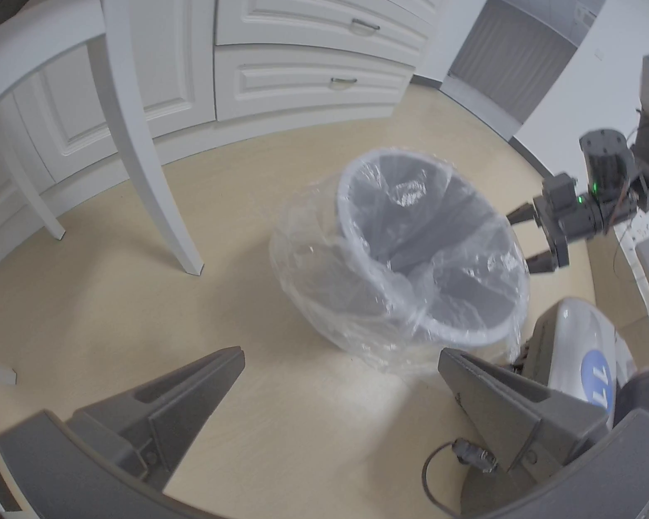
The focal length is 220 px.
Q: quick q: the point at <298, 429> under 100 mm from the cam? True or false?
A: false
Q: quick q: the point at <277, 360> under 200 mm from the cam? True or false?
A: false
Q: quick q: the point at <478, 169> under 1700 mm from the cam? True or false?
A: true
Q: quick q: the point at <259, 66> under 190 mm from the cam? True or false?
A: false
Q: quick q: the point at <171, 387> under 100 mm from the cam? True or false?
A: true
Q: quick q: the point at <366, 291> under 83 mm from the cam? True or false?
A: false
